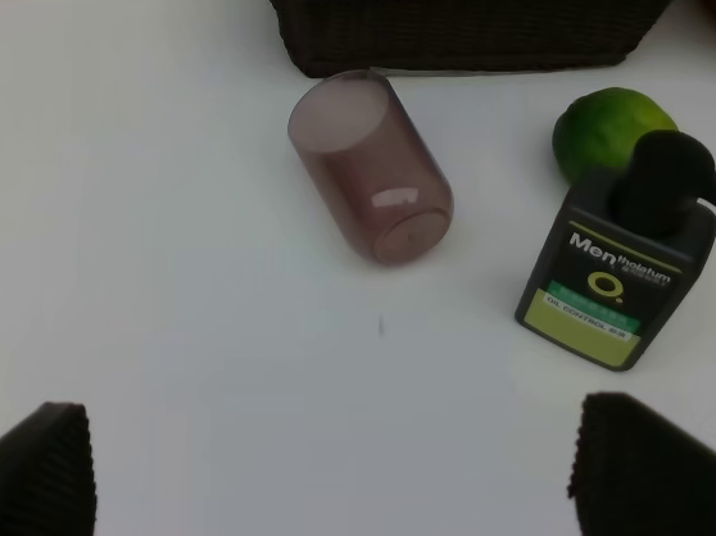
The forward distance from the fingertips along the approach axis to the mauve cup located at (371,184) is 28.1 cm.
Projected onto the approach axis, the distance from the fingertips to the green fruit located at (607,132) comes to 32.4 cm.
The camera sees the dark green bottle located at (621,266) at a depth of 34.0 cm.
